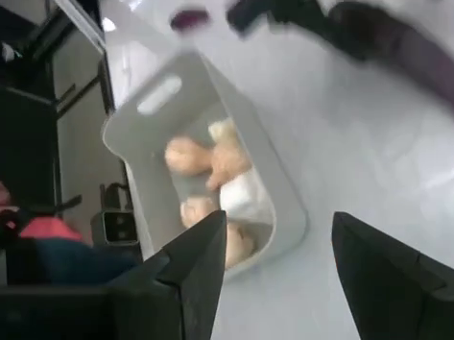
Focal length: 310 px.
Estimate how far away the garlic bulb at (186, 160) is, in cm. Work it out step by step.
True span ~ 3.5 cm
Opposite edges: (182, 173), (193, 141)
Apparent span = sqrt((193 - 182)**2 + (173 - 141)**2) = 34 px
Depth = focal length * true span / apparent span = 310 * 3.5 / 34 = 31.9 cm
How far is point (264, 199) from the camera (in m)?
0.248
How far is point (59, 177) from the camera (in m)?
2.160
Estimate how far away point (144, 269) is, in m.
0.065
